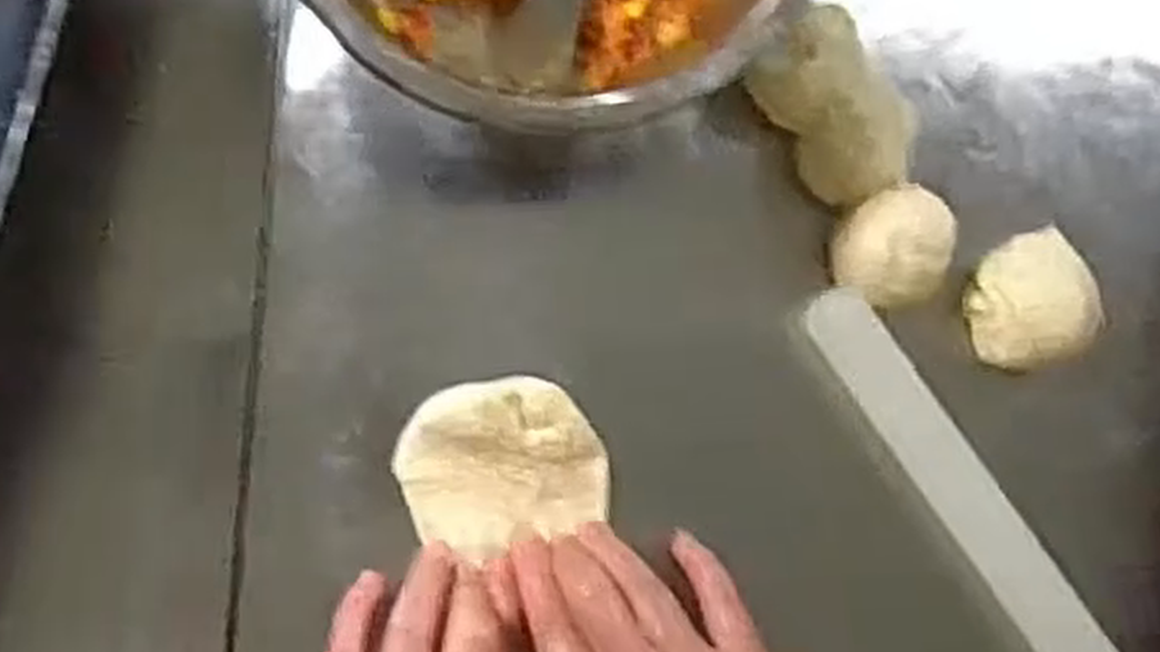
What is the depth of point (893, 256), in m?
0.492
